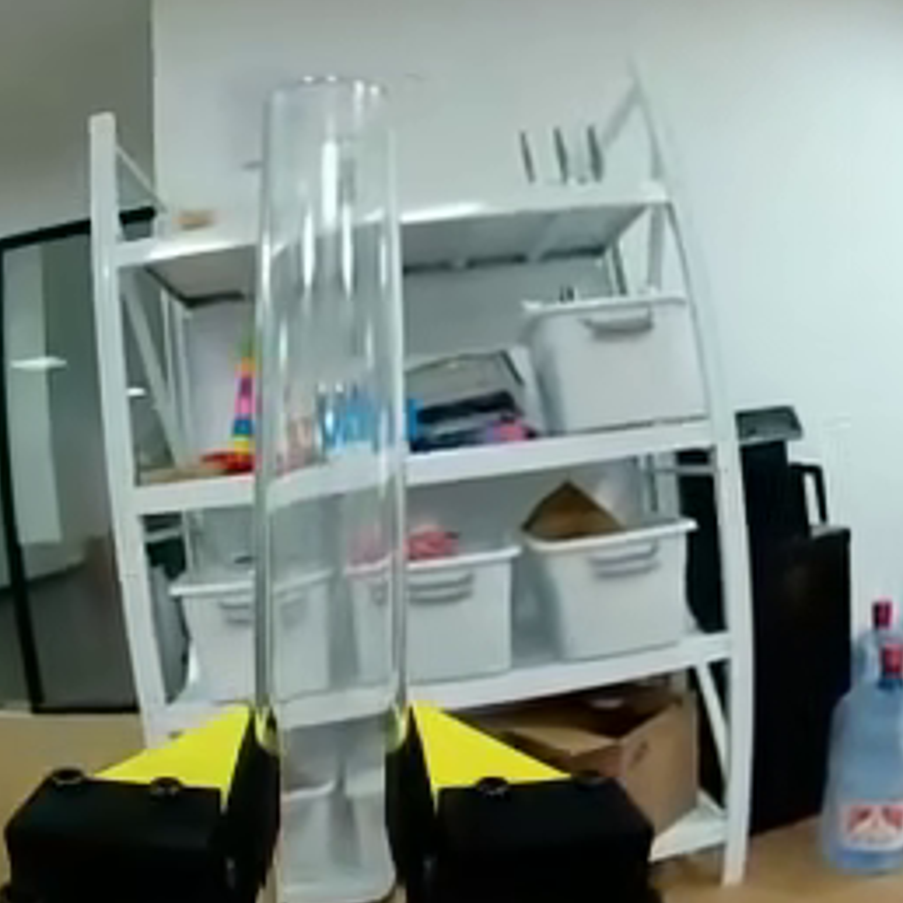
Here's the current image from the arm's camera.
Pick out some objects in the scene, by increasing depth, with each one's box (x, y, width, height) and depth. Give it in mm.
1. cardboard box: [476, 686, 224, 147]; 1231 mm
2. white plastic bin: [525, 518, 171, 144]; 1253 mm
3. white plastic bin: [525, 294, 182, 140]; 1265 mm
4. white plastic bin: [350, 546, 168, 136]; 1270 mm
5. white metal shelf: [158, 634, 574, 101]; 1277 mm
6. white metal shelf: [136, 420, 578, 98]; 1286 mm
7. white metal shelf: [116, 186, 552, 118]; 1488 mm

